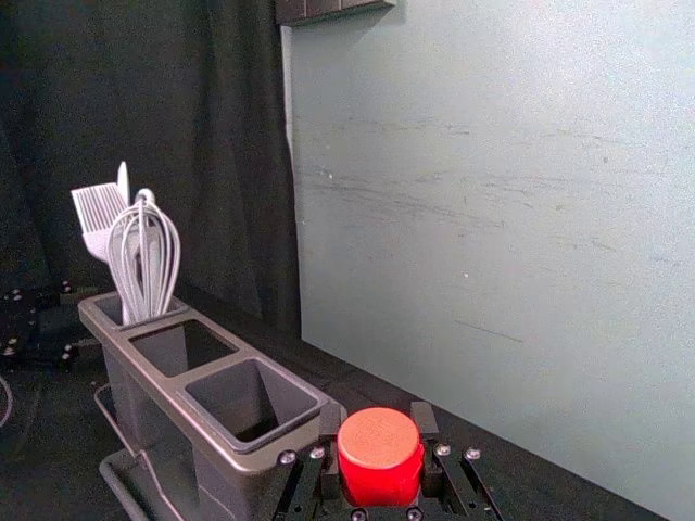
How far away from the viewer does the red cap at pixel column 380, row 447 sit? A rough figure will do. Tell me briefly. Roughly 0.13 m from the viewpoint.
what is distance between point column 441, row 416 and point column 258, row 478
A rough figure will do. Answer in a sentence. I'd say 0.32 m.
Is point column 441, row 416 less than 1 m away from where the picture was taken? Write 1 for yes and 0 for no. 1
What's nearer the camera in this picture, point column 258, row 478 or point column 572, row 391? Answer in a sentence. That's point column 258, row 478.
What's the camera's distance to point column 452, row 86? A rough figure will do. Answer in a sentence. It's 0.68 m away.
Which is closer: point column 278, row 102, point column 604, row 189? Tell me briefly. Point column 604, row 189, it seems.
